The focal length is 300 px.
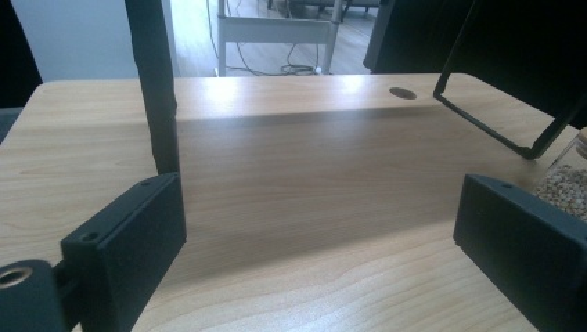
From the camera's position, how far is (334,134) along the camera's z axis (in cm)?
37.5

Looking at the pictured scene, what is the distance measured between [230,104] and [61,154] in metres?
0.197

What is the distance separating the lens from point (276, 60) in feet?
8.081

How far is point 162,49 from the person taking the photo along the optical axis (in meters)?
0.151

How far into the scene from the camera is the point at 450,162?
35.7 cm

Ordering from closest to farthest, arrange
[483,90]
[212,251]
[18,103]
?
[212,251], [483,90], [18,103]

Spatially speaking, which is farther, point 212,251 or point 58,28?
point 58,28

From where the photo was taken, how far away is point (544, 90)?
62.4 cm

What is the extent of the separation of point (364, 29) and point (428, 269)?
400.4cm

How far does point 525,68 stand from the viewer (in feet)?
2.084

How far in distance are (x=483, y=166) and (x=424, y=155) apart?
0.234 ft

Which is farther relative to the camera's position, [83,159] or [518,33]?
[518,33]

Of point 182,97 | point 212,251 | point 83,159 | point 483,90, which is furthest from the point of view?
point 483,90

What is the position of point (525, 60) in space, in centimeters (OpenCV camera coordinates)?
(49.1, -22.5, 63.1)

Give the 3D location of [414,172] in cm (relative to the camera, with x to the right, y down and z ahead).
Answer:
(13.4, 0.7, 33.3)

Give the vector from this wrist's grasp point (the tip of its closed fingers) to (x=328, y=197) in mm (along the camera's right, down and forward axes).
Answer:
(23, 22, 170)

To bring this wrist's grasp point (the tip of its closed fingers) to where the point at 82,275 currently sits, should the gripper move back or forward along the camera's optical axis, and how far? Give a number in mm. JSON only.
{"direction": "back", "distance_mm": 56}

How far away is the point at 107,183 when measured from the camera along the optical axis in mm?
263

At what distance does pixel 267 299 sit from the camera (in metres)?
0.197

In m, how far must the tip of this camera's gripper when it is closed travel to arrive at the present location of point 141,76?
0.112

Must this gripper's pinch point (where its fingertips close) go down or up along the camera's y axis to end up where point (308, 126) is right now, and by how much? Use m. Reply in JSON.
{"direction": "up", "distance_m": 0.058}

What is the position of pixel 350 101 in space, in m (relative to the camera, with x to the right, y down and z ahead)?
(0.088, -0.099, 0.461)

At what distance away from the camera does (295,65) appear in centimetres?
241.8

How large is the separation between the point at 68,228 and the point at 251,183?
0.477 ft

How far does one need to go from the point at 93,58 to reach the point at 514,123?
1686mm

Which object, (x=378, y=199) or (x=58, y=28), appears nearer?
(x=378, y=199)
